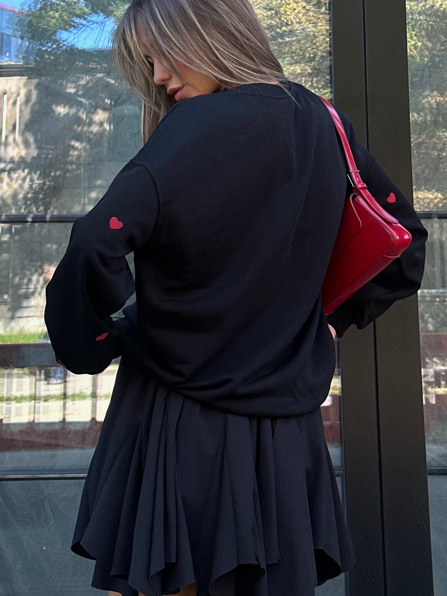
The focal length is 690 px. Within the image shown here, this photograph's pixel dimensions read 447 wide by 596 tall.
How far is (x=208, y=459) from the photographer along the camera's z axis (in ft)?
4.00

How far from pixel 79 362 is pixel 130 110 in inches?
49.2

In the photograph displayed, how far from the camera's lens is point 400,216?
1.63 meters

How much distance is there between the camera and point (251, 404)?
1.23 m

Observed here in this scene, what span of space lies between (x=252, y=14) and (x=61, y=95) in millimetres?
1102

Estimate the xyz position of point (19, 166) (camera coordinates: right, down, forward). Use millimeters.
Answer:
(-666, -429, 2239)

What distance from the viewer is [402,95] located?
7.32 ft

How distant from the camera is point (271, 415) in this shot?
1.25 meters

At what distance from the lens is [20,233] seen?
7.32ft

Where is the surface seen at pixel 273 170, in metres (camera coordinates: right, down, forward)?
(0.09, -0.23, 1.22)

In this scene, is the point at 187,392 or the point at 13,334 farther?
the point at 13,334

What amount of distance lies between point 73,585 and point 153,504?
117 cm

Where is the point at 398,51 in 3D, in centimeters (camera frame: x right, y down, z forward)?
(57, -80, 225)

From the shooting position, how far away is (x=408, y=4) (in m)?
2.30

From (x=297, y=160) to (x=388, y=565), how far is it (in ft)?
4.66

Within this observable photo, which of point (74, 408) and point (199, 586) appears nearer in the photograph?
point (199, 586)

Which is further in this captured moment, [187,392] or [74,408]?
[74,408]

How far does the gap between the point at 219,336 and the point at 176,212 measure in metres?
0.24

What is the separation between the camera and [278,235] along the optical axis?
1.23 m

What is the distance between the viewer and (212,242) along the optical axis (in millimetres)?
1188

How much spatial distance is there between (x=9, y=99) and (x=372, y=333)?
1399 mm
